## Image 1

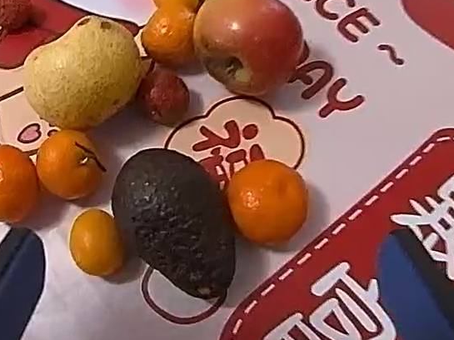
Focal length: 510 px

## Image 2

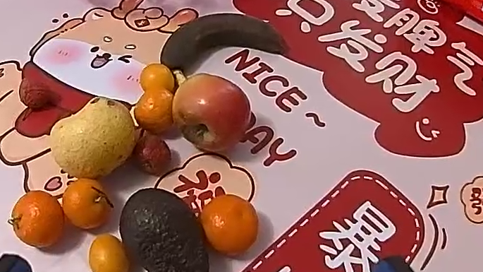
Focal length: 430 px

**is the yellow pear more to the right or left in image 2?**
left

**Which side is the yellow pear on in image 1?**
left

